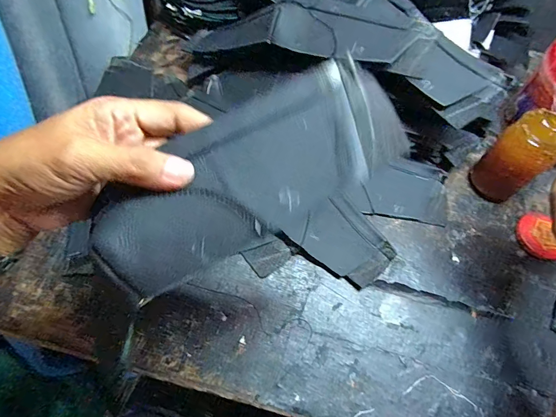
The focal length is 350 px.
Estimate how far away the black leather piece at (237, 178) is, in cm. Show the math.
Opposite edges: (90, 247), (390, 247)
Physical size ≈ 17.3 cm
Apparent size = 390 - 90 = 300 px
Depth = focal length * physical size / apparent size = 350 * 17.3 / 300 = 20.2 cm
